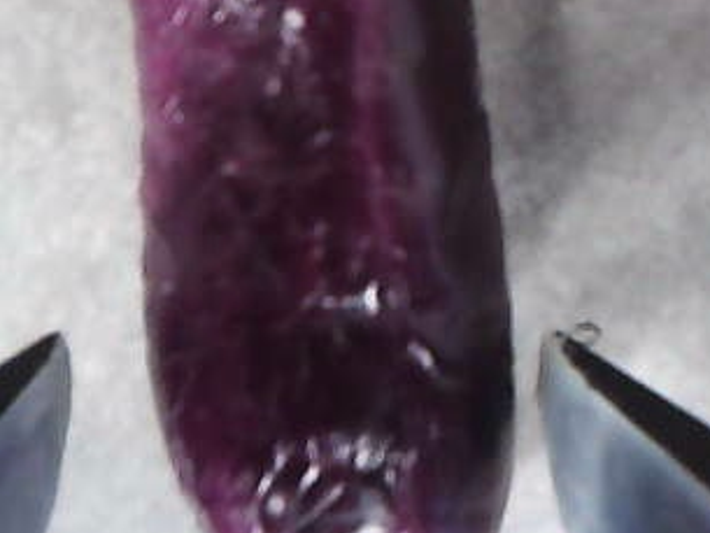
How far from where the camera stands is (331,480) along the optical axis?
0.397ft

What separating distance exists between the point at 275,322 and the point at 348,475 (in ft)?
0.062

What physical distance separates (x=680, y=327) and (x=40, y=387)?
89 millimetres

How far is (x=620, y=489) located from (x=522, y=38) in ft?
0.201

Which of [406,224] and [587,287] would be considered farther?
[587,287]

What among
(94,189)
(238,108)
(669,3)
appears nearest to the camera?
(238,108)

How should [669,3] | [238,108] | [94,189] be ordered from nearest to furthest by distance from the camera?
[238,108], [669,3], [94,189]

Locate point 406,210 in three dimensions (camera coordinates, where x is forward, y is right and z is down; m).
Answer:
(0.120, 0.006, -0.006)

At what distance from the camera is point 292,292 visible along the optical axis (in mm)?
118

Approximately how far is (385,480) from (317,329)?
0.019 m

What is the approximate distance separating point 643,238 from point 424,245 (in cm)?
4.3

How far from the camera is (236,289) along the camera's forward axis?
11.9cm

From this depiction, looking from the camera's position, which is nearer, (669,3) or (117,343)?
(669,3)

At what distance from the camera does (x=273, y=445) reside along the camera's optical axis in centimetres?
12.1

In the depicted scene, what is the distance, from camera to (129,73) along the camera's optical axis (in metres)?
0.153

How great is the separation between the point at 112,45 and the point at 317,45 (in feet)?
0.166

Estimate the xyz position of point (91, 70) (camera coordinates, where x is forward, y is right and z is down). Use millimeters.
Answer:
(154, -39, -29)

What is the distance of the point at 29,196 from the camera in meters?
0.164

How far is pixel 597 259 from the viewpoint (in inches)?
5.97

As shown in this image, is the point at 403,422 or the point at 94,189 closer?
the point at 403,422

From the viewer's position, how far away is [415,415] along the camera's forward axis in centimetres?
12.1

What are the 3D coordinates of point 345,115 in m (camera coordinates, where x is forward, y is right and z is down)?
(0.115, -0.001, -0.017)

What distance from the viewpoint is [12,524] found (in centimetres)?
11.2
